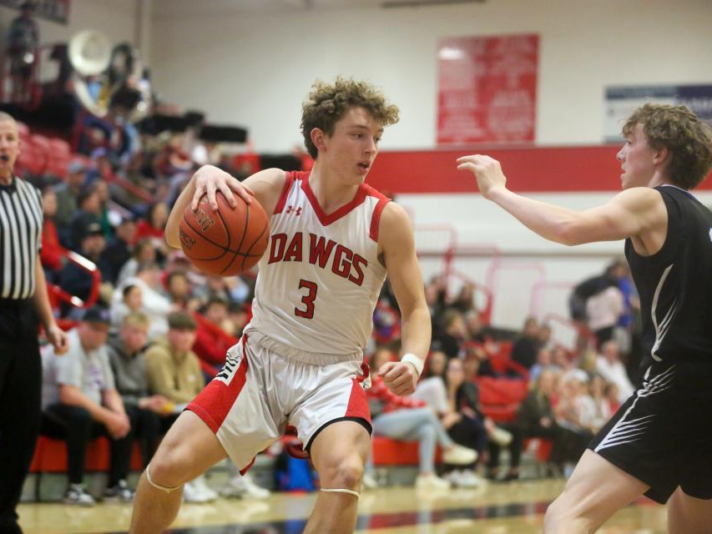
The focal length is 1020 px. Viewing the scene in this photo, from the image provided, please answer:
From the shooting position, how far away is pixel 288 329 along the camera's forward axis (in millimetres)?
3972

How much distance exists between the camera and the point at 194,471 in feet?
12.3

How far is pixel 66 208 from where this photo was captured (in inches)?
476

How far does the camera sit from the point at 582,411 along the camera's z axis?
39.4 ft

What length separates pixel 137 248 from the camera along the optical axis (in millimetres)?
10669

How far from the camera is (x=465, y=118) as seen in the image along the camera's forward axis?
1871 centimetres

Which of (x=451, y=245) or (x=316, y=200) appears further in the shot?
(x=451, y=245)

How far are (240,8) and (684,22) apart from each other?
856 cm

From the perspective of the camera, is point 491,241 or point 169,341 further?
point 491,241

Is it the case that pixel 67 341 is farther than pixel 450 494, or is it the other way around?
pixel 450 494

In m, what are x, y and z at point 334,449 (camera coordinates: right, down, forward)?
(-0.08, 0.65, 3.63)

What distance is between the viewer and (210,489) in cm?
839

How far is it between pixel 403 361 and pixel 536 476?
8.33 m

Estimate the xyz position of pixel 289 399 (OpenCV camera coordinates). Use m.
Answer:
(-0.25, 0.50, 3.89)

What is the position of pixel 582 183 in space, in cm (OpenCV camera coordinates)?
(347, -129, 1573)

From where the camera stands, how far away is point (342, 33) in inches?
785

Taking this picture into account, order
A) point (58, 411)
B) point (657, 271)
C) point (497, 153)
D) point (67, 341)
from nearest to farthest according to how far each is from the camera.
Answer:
point (657, 271), point (67, 341), point (58, 411), point (497, 153)

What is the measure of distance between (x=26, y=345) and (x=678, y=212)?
3419 mm

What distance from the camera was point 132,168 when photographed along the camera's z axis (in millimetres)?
16069

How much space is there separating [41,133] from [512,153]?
7595 millimetres

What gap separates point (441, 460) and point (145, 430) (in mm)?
3779

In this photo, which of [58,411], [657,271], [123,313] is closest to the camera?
[657,271]

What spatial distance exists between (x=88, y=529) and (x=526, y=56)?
14.2 m
